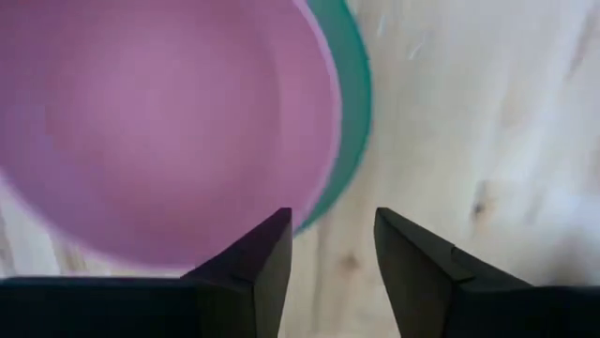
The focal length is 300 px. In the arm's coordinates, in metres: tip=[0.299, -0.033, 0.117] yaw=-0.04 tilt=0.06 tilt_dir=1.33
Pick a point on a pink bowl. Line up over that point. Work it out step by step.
Pink bowl: at (170, 123)
Where the gripper would land: (314, 148)
Error right in the image ≈ -0.103 m
Error up in the image ≈ 0.022 m
Image right, in the arm's axes = (cos(yaw), sin(yaw)) = (cos(-0.04), sin(-0.04)) = (0.999, -0.040)
Image up, in the arm's axes = (-sin(yaw), cos(yaw)) = (0.040, 0.999)
Move = error right × image right + error up × image up = -0.103 × (0.999, -0.040) + 0.022 × (0.040, 0.999) = (-0.102, 0.026) m
New position = tip + move = (0.299, -0.033) + (-0.102, 0.026) = (0.197, -0.007) m
Distance to move = √((-0.102)² + 0.026²) = 0.105 m
Already lined up (within 0.02 m)? 0.105 ≥ 0.02, so no
